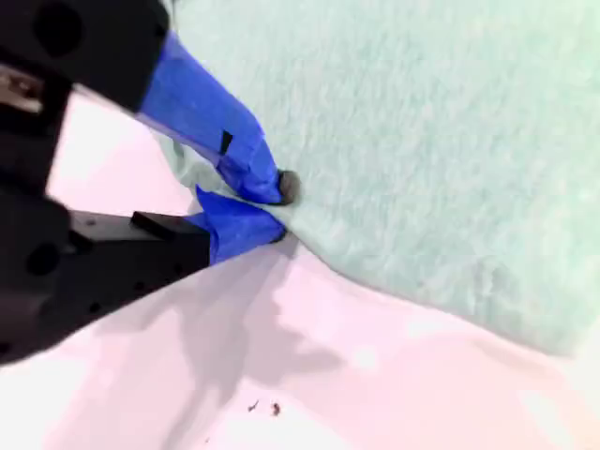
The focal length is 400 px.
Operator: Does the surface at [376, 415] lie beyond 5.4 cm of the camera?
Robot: Yes.
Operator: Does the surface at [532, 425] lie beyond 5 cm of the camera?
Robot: Yes.
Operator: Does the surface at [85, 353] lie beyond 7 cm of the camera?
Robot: Yes.
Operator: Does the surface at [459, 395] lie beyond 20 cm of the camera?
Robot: No.
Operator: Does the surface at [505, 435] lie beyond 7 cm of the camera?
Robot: Yes.
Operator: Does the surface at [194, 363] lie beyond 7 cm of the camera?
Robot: Yes.
